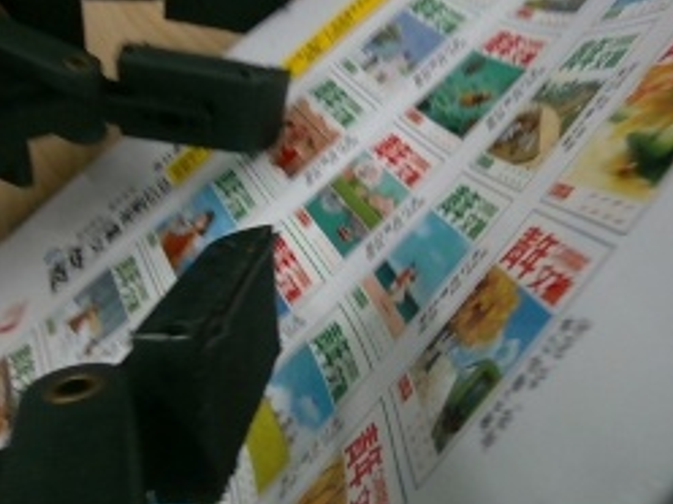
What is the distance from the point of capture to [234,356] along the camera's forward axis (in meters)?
0.081

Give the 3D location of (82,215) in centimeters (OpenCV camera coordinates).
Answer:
(-7.6, -1.1, 18.7)

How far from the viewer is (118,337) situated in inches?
6.02

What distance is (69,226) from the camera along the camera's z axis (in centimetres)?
18.8

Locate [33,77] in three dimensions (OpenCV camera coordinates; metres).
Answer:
(-0.068, -0.040, 0.139)

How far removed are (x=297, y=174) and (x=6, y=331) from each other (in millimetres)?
99

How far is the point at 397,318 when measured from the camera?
117mm

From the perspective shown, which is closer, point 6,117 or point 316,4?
point 6,117

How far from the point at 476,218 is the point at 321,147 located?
51 mm

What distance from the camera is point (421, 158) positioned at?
132 mm

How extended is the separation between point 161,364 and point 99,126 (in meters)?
0.096

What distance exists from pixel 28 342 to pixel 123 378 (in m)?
0.118

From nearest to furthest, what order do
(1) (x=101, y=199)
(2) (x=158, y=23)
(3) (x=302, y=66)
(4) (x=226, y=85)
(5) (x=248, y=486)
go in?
(5) (x=248, y=486), (4) (x=226, y=85), (3) (x=302, y=66), (1) (x=101, y=199), (2) (x=158, y=23)

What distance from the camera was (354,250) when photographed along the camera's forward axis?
13.1cm

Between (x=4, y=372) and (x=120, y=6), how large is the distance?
18.2 cm

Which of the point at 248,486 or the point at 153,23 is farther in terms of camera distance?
the point at 153,23

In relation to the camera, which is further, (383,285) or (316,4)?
(316,4)

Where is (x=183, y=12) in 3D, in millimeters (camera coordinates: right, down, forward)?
(-50, -79, 197)

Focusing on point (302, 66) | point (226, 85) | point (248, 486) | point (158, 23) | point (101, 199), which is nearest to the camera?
point (248, 486)

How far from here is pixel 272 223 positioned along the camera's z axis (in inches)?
5.78

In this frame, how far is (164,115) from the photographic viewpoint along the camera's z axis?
0.488 ft

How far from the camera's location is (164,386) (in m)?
0.073

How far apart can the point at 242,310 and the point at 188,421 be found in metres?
0.017
